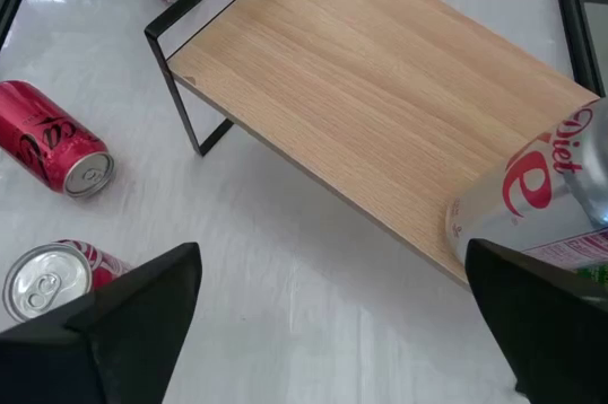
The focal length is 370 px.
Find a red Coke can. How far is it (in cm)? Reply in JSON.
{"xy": [19, 117], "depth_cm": 33.0}
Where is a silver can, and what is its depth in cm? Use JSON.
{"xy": [64, 268], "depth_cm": 24.0}
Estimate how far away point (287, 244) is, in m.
0.382
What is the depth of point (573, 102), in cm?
28.7
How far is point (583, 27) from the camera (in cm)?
49.9
